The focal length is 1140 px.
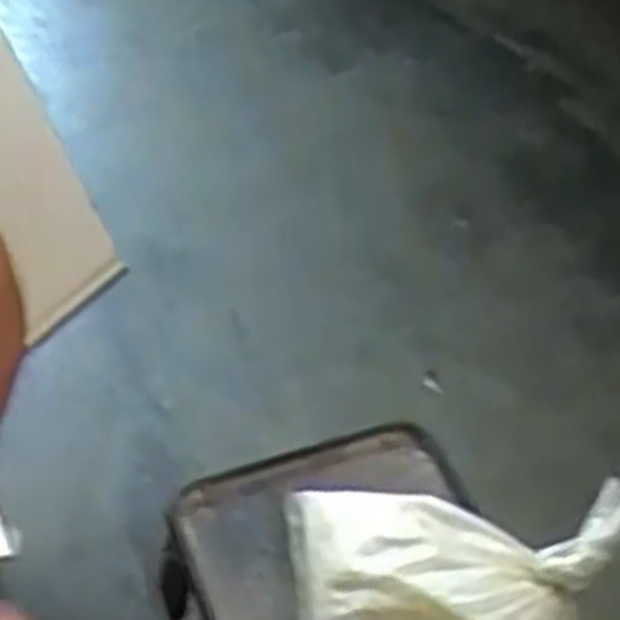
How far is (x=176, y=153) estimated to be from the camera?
1052 millimetres

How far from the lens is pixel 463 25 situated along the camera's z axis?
117.7 cm

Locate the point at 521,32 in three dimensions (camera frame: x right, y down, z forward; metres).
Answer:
(0.211, -0.277, 1.148)

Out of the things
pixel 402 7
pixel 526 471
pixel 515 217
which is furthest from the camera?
pixel 402 7

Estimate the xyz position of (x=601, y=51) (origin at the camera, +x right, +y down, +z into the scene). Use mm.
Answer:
(316, -281, 1251)

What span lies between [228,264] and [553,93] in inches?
16.09

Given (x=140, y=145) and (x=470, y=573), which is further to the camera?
(x=140, y=145)

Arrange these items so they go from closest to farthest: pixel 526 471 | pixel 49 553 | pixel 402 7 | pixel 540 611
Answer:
pixel 540 611, pixel 49 553, pixel 526 471, pixel 402 7

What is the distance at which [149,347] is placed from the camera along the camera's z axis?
885 mm

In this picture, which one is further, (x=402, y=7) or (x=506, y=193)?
(x=402, y=7)

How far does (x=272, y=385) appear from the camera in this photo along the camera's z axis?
848 mm

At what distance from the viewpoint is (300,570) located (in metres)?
0.585

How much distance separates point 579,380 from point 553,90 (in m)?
0.378

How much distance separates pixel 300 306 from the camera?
0.899m

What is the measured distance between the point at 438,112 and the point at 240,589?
0.666 m

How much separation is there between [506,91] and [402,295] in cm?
32.3

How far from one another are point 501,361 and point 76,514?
0.348 meters

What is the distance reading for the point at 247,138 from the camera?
105.8 centimetres

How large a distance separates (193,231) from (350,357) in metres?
0.198

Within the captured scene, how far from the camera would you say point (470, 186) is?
1.061 metres

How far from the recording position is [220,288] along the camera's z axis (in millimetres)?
924

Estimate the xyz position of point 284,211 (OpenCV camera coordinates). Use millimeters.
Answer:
(-22, -86, 1001)
